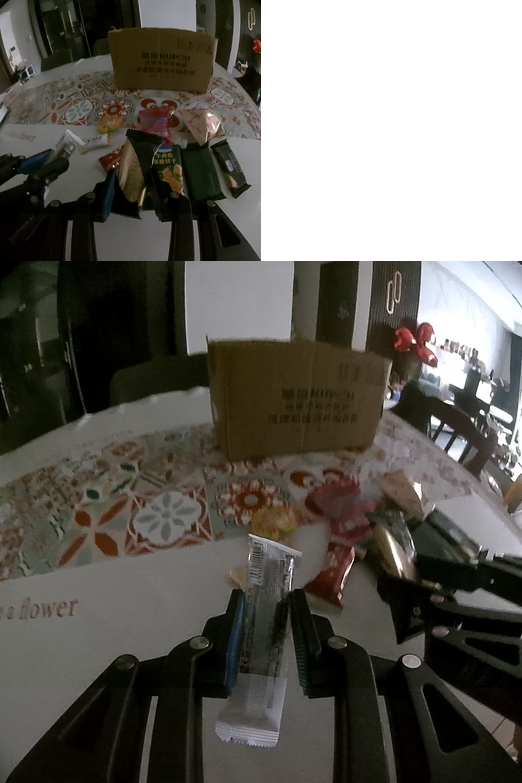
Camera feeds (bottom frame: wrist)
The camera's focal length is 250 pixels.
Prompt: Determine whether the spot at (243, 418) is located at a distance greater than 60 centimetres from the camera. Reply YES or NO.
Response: NO.

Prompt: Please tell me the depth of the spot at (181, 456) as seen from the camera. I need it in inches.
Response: 12.9

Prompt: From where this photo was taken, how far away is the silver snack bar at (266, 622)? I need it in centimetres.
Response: 10.4

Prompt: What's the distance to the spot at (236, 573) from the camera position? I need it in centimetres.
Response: 18.7

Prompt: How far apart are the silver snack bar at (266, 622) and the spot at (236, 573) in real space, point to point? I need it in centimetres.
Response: 8.6

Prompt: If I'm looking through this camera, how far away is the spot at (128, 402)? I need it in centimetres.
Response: 58.2

